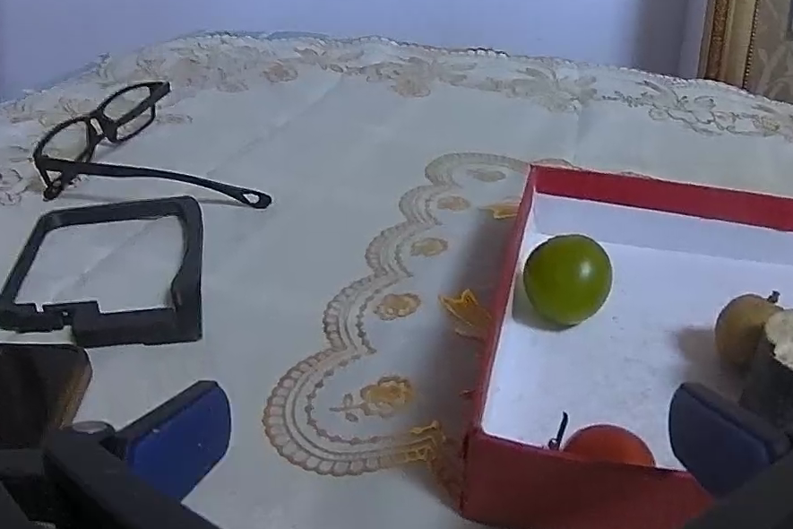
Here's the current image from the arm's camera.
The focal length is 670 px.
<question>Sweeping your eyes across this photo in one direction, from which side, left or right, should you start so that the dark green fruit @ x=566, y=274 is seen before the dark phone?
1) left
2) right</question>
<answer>2) right</answer>
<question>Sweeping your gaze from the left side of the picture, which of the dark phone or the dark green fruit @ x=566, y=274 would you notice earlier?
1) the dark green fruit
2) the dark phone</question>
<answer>2) the dark phone</answer>
